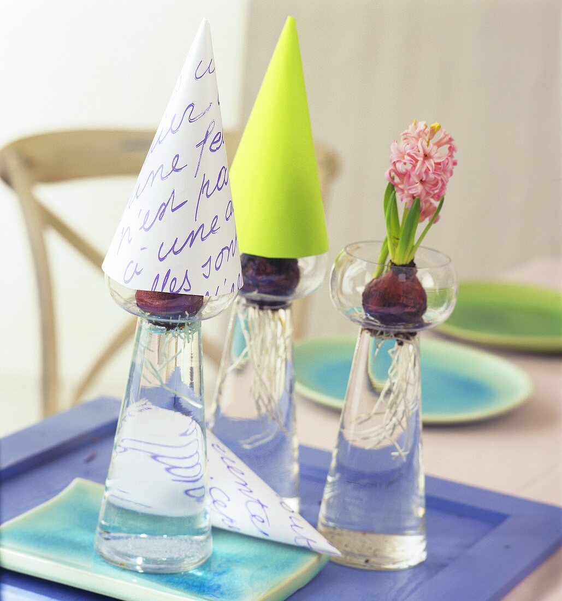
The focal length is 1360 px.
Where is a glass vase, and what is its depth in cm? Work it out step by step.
Pixel: (383, 418)
Edges: (371, 566), (378, 245)
Size in pixels = sqrt((378 - 371)^2 + (566 - 245)^2) = 321 px
Physical size: about 21.8 cm
Distance from the camera = focal length * physical size / size in pixels = 1360 * 21.8 / 321 = 92.4 cm
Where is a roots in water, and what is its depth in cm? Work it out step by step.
Pixel: (268, 366)
Edges: (267, 308), (267, 441)
Size in pixels = 441 - 308 = 133 px
Physical size: about 9.5 cm
Distance from the camera = focal length * physical size / size in pixels = 1360 * 9.5 / 133 = 97.1 cm
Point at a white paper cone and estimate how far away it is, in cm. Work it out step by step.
Pixel: (182, 194)
Edges: (170, 290), (203, 19)
Size in pixels = sqrt((203 - 170)^2 + (290 - 19)^2) = 273 px
Physical size: about 16.7 cm
Distance from the camera = focal length * physical size / size in pixels = 1360 * 16.7 / 273 = 83.2 cm
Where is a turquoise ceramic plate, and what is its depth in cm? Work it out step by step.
Pixel: (441, 378)
Edges: (294, 365), (531, 390)
Size in pixels = sqrt((531 - 294)^2 + (390 - 365)^2) = 238 px
Physical size: about 23.2 cm
Distance from the camera = focal length * physical size / size in pixels = 1360 * 23.2 / 238 = 132.6 cm
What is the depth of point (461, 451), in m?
1.17
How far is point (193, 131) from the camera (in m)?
0.83
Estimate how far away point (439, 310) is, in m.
0.91
